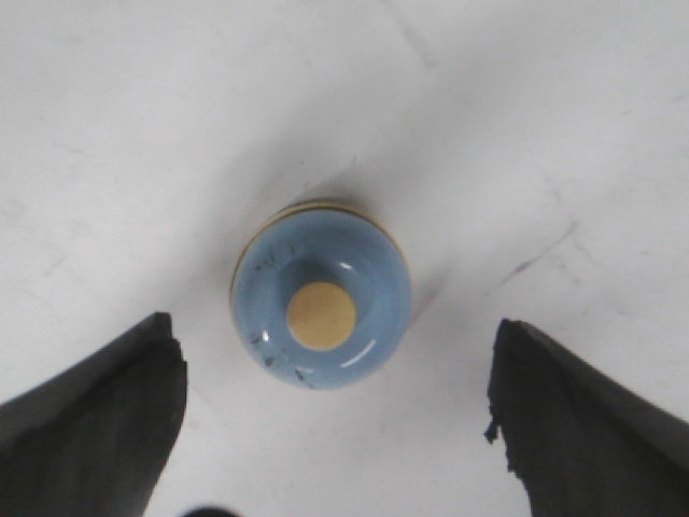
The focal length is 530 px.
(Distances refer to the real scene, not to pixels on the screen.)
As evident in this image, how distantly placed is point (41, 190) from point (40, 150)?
1.4 centimetres

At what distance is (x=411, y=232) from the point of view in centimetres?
19.3

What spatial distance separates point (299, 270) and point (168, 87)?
8.3cm

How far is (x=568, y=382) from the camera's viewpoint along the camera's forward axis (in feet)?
0.282

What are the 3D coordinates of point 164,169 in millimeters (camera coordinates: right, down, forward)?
(-63, -23, 185)

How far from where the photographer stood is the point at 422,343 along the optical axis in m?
0.197

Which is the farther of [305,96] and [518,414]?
[305,96]

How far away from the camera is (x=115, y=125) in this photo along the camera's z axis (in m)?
0.182

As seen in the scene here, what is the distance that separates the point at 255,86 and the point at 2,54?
8.4 centimetres

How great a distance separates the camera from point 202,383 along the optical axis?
0.192m

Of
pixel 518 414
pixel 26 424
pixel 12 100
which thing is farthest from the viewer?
pixel 12 100

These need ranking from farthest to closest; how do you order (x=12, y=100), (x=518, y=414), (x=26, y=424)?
(x=12, y=100) → (x=518, y=414) → (x=26, y=424)

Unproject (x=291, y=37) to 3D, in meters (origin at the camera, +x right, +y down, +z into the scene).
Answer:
(-0.019, -0.068, 0.183)

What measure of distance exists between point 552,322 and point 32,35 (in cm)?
20.9

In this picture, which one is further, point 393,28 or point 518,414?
point 393,28

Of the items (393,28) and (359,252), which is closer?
(359,252)

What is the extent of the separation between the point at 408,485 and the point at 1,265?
167 millimetres

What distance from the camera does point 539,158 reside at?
0.636 ft

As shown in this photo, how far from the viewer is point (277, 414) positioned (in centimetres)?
19.5

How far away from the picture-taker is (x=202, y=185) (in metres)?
0.186

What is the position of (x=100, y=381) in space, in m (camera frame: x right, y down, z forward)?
(-0.037, 0.022, 0.081)

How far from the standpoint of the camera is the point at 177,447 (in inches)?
7.62

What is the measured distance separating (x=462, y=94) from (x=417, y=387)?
0.356 feet
